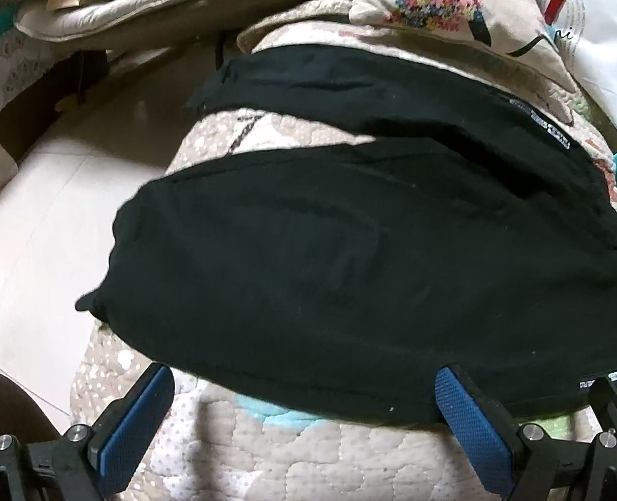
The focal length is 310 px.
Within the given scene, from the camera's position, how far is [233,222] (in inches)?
6.85

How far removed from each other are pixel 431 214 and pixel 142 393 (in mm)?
182

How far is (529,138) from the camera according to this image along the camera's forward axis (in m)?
0.272

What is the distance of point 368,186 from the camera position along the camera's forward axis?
18.9 centimetres

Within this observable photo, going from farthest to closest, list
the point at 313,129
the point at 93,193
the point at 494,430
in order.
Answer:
the point at 93,193
the point at 313,129
the point at 494,430

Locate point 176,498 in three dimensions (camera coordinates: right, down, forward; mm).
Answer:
(-60, 110, 96)

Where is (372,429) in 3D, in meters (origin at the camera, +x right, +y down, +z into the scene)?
(0.029, 0.080, 0.120)

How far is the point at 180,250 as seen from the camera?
0.537 ft

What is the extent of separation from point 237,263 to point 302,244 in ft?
0.119

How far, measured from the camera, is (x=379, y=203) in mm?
184

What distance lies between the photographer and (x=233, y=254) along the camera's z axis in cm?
16.2

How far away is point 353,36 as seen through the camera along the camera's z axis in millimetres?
365

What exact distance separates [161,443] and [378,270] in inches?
5.51

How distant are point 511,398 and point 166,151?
31.67 inches

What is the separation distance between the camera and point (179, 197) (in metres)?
0.186

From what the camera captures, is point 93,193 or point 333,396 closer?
point 333,396

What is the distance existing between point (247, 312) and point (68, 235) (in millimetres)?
637

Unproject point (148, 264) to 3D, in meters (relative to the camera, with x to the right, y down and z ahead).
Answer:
(-0.091, 0.007, 0.160)

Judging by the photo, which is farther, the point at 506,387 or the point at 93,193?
the point at 93,193

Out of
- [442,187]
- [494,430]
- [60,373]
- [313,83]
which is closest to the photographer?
[494,430]

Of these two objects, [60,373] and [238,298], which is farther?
[60,373]

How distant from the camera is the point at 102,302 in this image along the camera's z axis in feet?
0.485
